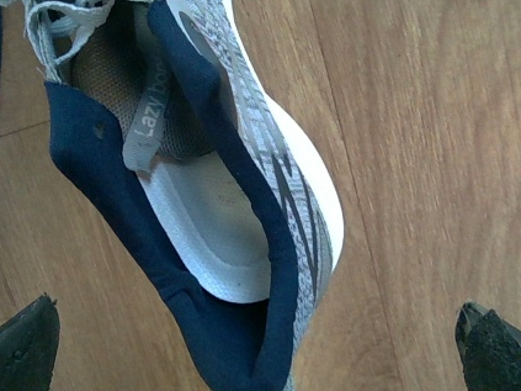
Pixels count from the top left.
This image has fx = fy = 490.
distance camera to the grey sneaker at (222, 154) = 148 mm.
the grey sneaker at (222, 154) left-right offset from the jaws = 5 mm left.
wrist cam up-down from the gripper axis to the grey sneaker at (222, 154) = 10 mm up.
